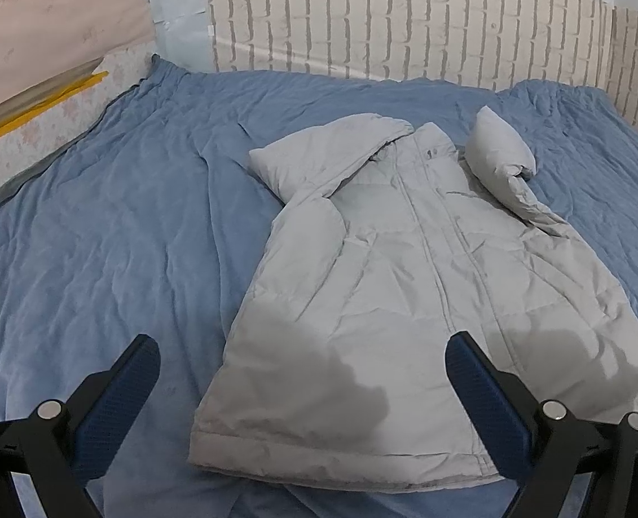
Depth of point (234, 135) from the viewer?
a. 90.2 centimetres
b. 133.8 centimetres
a. 90.2 centimetres
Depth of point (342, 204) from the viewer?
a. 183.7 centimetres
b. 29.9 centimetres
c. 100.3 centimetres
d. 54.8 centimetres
d. 54.8 centimetres
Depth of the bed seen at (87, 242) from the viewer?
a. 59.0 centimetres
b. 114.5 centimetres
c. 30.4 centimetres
a. 59.0 centimetres
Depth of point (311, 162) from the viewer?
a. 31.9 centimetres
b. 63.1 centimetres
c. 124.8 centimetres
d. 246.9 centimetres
b. 63.1 centimetres
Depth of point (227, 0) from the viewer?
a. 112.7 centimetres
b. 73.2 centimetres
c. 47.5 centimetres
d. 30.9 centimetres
a. 112.7 centimetres
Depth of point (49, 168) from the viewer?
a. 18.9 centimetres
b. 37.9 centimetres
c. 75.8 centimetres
c. 75.8 centimetres
